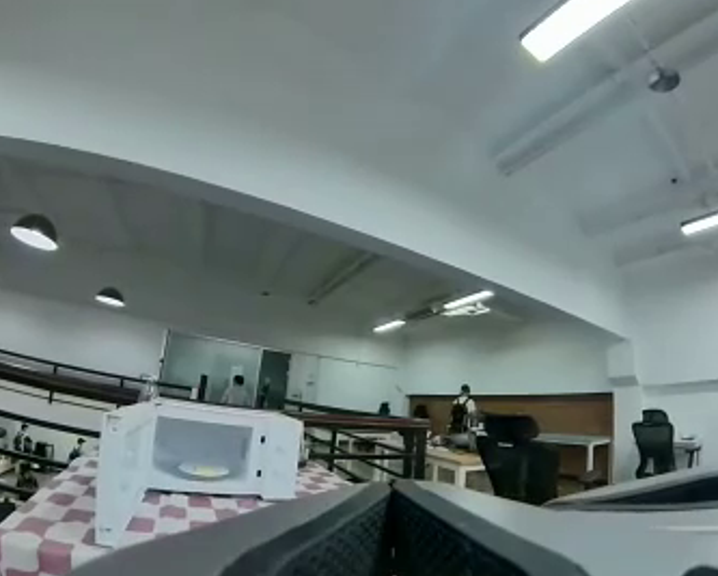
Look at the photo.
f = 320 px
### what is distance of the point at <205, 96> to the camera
Approximately 1926mm.

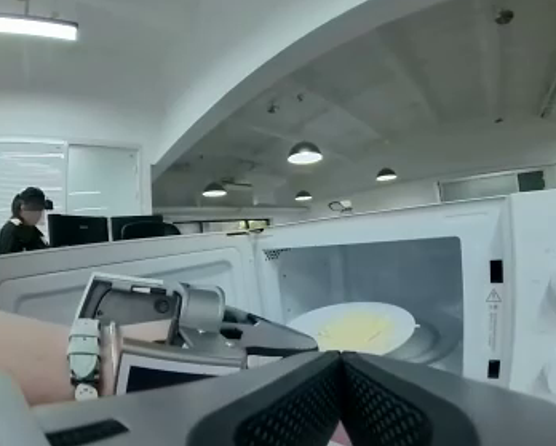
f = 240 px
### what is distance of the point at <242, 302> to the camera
Approximately 354mm.

